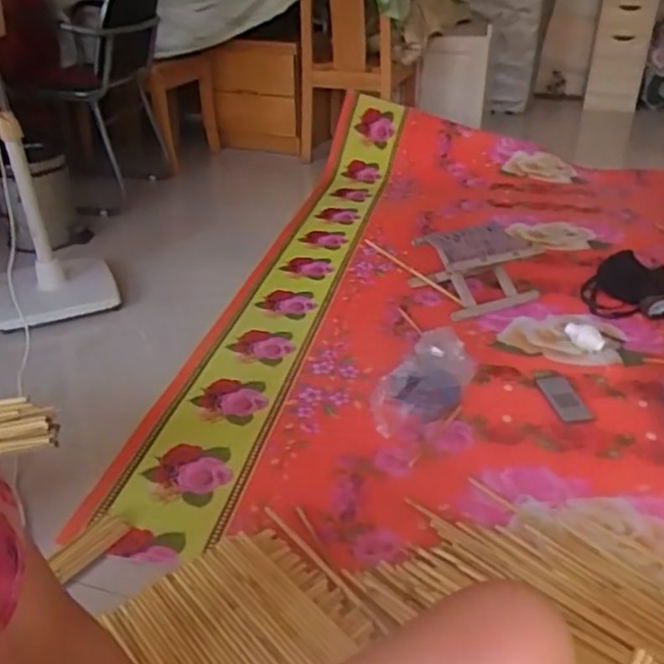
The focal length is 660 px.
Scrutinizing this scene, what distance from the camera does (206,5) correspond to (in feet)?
7.578

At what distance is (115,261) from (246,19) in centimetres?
101.3

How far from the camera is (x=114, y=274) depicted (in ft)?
6.751

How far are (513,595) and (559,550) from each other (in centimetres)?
70.1

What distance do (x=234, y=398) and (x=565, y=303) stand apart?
37.85 inches

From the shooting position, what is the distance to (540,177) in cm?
274.5

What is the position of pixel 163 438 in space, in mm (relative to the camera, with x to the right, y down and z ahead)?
(-347, 221, 1370)

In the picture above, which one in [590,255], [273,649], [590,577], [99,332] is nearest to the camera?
[273,649]

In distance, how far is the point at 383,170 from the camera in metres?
2.811

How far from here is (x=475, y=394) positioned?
1.482 metres

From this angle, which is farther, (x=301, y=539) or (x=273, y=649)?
(x=301, y=539)

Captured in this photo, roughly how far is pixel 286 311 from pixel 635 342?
0.922 metres

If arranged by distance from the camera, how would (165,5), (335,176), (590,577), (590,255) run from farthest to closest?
(335,176) > (165,5) > (590,255) > (590,577)

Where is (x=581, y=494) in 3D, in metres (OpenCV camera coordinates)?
(0.465, 0.302, 1.235)

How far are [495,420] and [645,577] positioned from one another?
433 millimetres

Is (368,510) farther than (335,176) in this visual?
No

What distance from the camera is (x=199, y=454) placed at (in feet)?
4.373

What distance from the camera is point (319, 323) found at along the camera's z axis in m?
1.765

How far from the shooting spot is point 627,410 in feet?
4.788

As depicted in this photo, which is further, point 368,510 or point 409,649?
point 368,510

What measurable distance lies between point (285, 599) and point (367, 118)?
2.196m

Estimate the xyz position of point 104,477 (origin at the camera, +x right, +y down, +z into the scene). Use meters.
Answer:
(-0.436, 0.279, 1.270)

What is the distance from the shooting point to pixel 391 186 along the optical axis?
2646 millimetres
